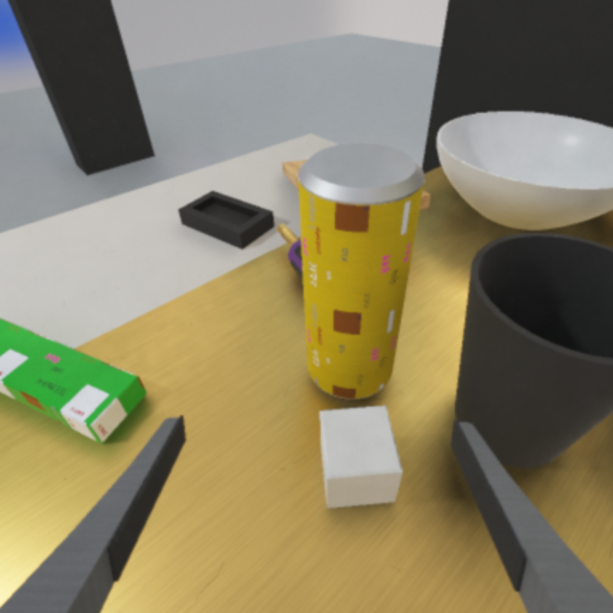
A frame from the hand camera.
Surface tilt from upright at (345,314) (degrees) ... 0 deg
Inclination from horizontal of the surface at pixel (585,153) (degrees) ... 59 deg
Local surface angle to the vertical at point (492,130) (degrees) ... 24 deg
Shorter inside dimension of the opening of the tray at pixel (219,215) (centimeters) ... 2.8 centimeters
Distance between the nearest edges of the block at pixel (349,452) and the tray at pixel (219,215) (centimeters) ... 19.4 centimeters
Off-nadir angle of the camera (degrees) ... 47 deg
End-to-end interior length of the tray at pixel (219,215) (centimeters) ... 6.2 centimeters
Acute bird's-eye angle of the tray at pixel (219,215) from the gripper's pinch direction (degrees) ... 33 deg
